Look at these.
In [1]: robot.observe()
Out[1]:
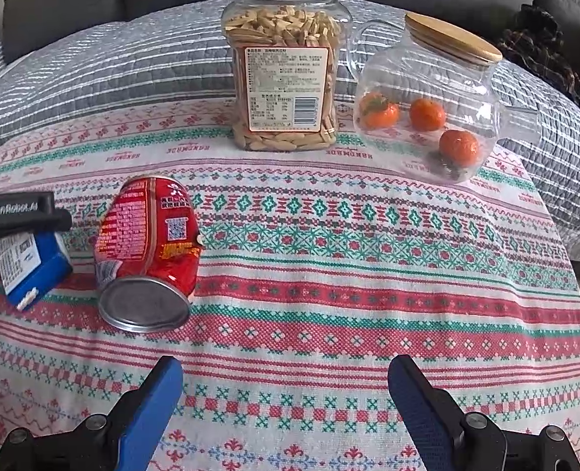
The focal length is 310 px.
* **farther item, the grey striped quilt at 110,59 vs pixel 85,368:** The grey striped quilt at 110,59.
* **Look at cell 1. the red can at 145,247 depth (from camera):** 0.157 metres.
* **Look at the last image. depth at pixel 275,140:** 0.248 metres.
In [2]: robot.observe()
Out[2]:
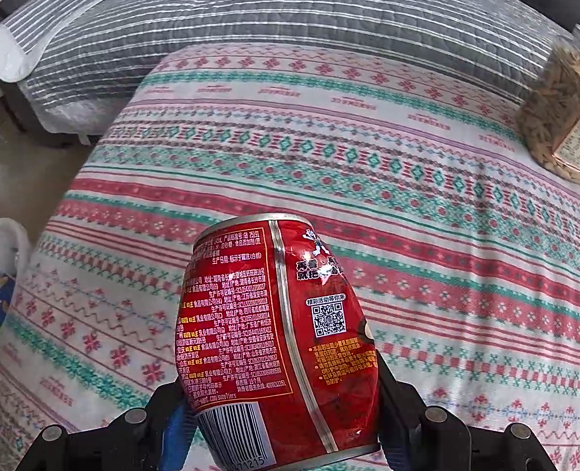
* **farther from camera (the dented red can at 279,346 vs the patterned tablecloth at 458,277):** The patterned tablecloth.
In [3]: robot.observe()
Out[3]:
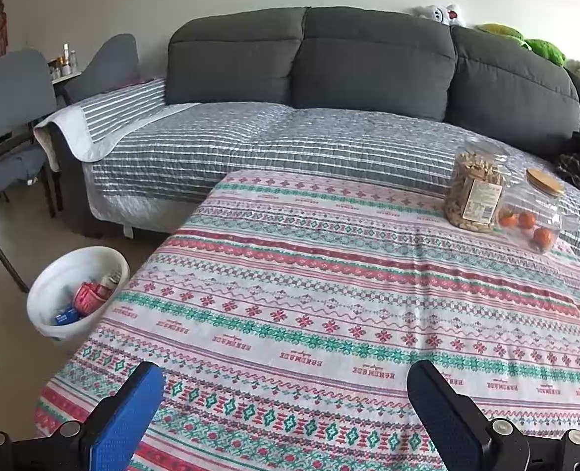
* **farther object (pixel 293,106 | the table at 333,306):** Pixel 293,106.
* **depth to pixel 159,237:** 0.869 metres.
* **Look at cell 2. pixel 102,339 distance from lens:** 0.172 metres.
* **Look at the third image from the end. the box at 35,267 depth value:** 0.153 metres.
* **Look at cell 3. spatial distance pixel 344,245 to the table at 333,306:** 0.122 metres.
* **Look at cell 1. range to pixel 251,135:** 0.248 metres.
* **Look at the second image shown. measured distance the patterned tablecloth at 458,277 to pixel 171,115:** 0.287 metres.
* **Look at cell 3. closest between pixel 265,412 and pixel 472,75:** Pixel 265,412.
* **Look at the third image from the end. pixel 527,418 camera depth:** 0.121 metres.
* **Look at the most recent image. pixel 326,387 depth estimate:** 0.243 metres.
